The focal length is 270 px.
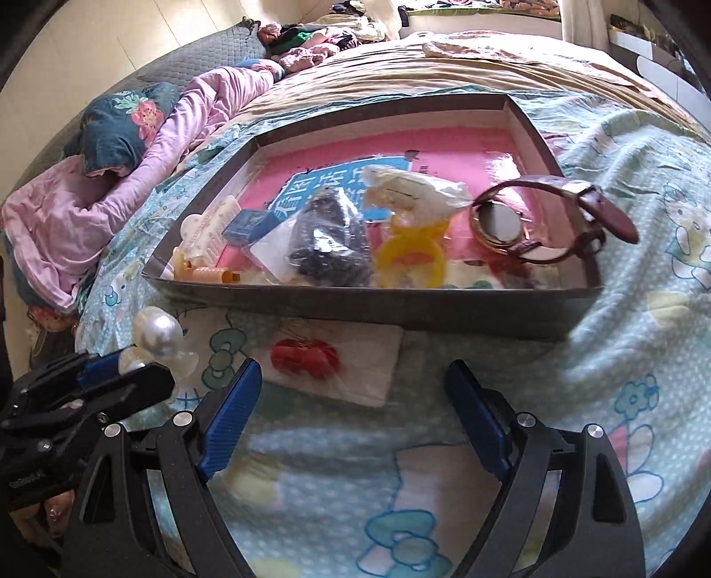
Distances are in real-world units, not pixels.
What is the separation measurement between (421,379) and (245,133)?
599 mm

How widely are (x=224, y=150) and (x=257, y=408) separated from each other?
0.53 m

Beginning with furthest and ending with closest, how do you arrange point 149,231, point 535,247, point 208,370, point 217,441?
point 149,231 > point 208,370 > point 535,247 > point 217,441

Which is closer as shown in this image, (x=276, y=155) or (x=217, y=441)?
(x=217, y=441)

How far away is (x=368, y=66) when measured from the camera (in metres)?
0.59

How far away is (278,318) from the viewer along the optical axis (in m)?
0.15

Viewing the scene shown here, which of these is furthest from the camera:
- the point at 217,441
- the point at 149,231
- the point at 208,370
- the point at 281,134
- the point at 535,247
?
the point at 149,231

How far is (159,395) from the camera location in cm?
9.2

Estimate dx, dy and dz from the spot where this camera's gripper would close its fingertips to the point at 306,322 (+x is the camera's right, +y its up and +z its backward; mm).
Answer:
(-26, 20, -17)

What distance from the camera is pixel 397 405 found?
0.347 feet

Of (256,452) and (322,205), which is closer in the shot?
(256,452)

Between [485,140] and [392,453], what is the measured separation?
24.5 cm

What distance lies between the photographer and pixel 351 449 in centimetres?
9.6

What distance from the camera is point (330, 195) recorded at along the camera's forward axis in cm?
13.8

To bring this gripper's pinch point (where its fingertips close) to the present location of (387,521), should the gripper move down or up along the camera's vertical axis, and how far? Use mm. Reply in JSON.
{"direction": "down", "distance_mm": 51}

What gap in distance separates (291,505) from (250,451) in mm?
34

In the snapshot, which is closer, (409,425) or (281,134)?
(409,425)

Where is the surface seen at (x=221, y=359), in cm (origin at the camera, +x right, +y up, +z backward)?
(-8.1, -4.1, -15.1)

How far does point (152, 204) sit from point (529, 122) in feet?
2.02

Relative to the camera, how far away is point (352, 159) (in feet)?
0.77

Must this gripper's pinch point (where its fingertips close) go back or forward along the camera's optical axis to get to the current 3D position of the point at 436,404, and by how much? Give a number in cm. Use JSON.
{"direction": "back", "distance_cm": 2.8}

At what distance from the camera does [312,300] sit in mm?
120

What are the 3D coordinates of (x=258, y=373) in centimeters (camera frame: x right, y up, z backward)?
(-4.1, -3.5, -11.1)

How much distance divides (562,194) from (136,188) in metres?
0.74

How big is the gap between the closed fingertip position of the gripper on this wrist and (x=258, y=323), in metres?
0.07

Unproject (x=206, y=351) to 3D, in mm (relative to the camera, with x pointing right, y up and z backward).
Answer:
(-96, -39, -159)

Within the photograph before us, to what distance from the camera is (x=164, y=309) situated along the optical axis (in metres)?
0.20
